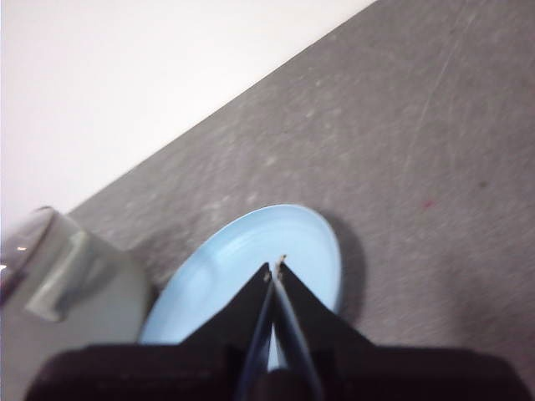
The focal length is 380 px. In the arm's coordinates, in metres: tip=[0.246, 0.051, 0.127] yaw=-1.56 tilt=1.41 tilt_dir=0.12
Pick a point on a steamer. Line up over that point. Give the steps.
Steamer: pixel (67, 284)
Where the gripper would land: below the image
Gap right in the image ≈ -0.186 m
Gap up in the image ≈ 0.103 m
Image right, in the arm's axes = (cos(yaw), sin(yaw)) = (cos(-1.56), sin(-1.56)) = (0.011, -1.000)
Image up, in the arm's axes = (-sin(yaw), cos(yaw)) = (1.000, 0.011)
Move = gap right × image right + gap up × image up = -0.186 × (0.011, -1.000) + 0.103 × (1.000, 0.011) = (0.101, 0.187) m
Goal = tip + move = (0.246, 0.051) + (0.101, 0.187) = (0.347, 0.238) m
Length of the move = √(0.101² + 0.187²) = 0.213 m
Lined up before moving (within 0.02 m)? 0.213 ≥ 0.02, so no
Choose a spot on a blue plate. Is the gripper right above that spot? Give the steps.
Blue plate: pixel (243, 259)
Where the gripper would land: below the image
Gap right in the image ≈ -0.106 m
Gap up in the image ≈ 0.174 m
Image right, in the arm's axes = (cos(yaw), sin(yaw)) = (cos(-1.56), sin(-1.56)) = (0.011, -1.000)
Image up, in the arm's axes = (-sin(yaw), cos(yaw)) = (1.000, 0.011)
Move = gap right × image right + gap up × image up = -0.106 × (0.011, -1.000) + 0.174 × (1.000, 0.011) = (0.173, 0.108) m
Goal = tip + move = (0.246, 0.051) + (0.173, 0.108) = (0.419, 0.159) m
Length of the move = √(0.173² + 0.108²) = 0.204 m
Lined up (within 0.02 m)? 0.204 ≥ 0.02, so no
